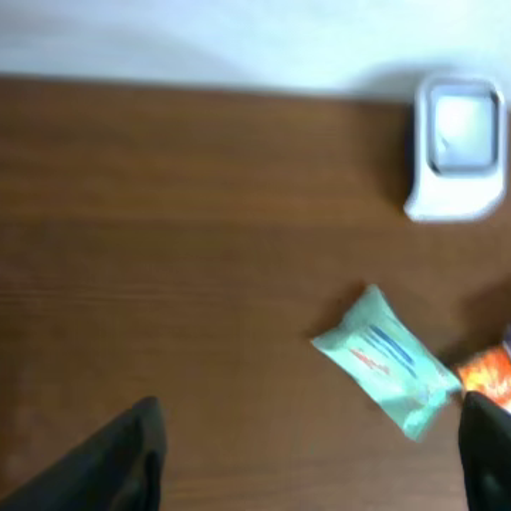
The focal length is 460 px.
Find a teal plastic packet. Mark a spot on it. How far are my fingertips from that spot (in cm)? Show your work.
Where the fingertips would meet: at (310, 419), depth: about 9.5 cm
Teal plastic packet: at (368, 345), depth: about 41.2 cm
Forward = object depth - fingertip depth = 41.2 - 9.5 = 31.7 cm
Right of the fingertips: about 4.8 cm
Down from the fingertips: about 4.6 cm
Total distance = sqrt(forward^2 + right^2 + down^2) = sqrt(31.7^2 + 4.8^2 + 4.6^2) = 32.4 cm
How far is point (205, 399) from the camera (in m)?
0.424
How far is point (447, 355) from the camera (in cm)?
46.6
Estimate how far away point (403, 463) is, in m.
0.437
